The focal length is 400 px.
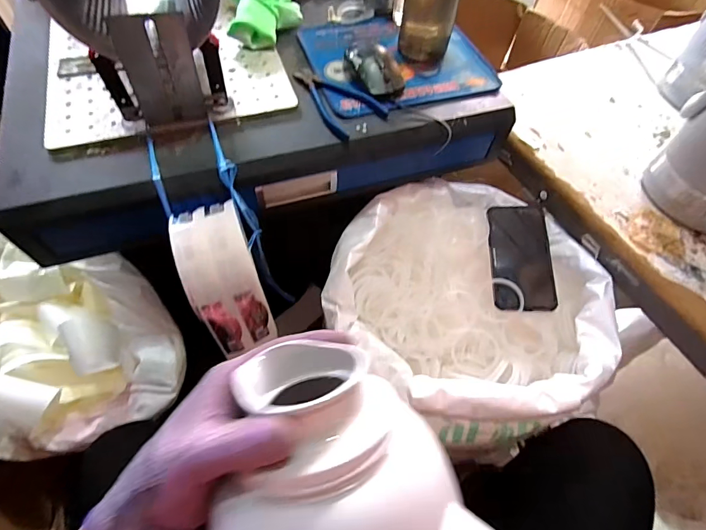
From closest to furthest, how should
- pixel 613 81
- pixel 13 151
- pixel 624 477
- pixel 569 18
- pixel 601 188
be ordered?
1. pixel 13 151
2. pixel 624 477
3. pixel 601 188
4. pixel 613 81
5. pixel 569 18

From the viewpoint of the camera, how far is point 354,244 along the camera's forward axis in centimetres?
56.4

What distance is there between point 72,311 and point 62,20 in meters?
0.446

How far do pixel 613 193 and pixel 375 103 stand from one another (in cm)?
37.2

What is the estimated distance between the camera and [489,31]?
1292mm

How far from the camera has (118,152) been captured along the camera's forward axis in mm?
465

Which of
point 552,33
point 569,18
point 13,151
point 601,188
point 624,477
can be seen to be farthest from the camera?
point 569,18

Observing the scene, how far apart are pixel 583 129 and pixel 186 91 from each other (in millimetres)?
607

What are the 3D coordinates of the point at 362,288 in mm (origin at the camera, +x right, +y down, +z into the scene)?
(13, 33, 577)

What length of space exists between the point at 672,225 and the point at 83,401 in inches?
35.45

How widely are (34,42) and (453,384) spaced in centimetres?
69.7

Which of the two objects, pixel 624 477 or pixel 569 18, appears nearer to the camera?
pixel 624 477

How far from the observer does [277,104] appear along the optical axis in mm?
514

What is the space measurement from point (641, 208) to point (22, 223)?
77.5 cm

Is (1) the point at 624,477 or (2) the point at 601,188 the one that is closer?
(1) the point at 624,477

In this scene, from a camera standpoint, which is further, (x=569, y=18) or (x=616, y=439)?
(x=569, y=18)

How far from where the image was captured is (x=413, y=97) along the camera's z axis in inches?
21.56

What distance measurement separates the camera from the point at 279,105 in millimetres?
514

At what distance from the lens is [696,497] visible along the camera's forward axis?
68.9cm

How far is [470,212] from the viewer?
0.614 m

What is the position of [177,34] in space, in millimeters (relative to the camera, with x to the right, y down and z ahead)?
(-183, -240, 410)

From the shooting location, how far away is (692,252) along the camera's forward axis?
525 mm

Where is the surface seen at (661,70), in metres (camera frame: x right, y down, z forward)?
(0.577, -0.364, 0.731)
